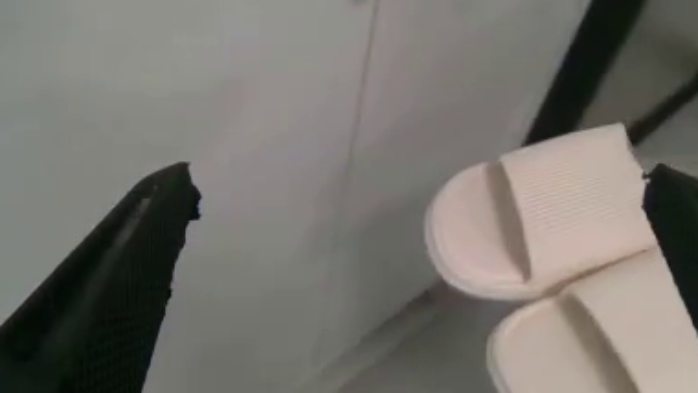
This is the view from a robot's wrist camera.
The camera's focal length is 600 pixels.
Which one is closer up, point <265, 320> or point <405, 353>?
point <265, 320>
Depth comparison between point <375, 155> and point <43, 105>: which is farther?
point <375, 155>
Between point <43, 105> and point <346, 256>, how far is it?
27.8 cm
